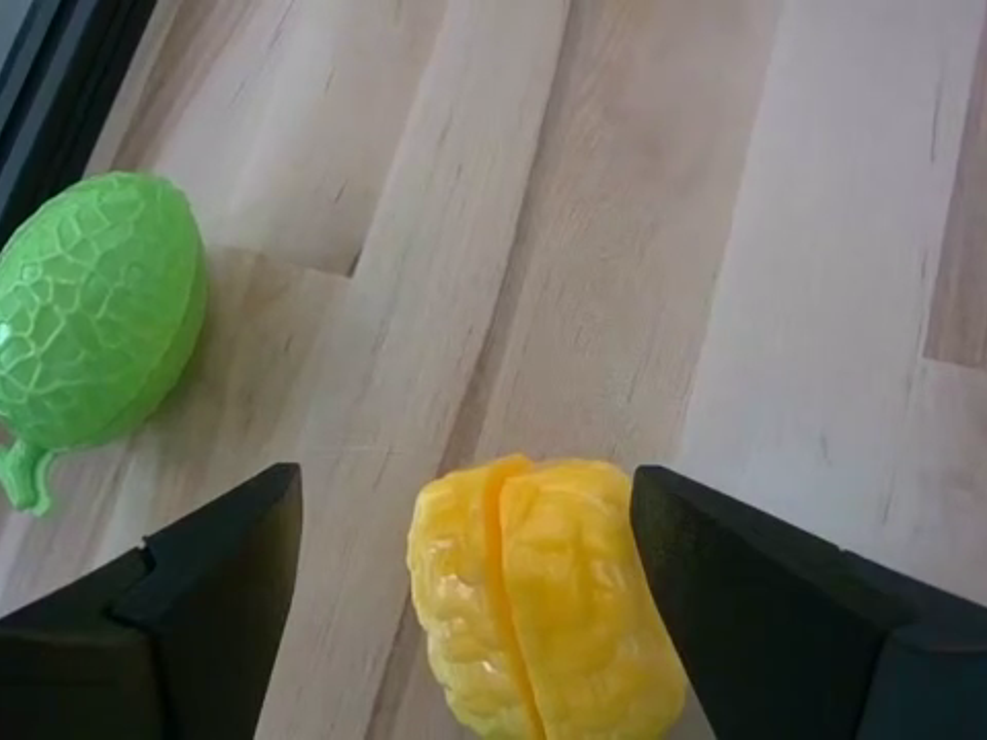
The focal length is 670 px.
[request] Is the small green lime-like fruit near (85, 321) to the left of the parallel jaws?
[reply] Yes.
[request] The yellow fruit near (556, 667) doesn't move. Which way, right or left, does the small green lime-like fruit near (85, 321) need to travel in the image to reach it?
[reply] right
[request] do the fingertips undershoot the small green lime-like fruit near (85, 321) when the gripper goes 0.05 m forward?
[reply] No.
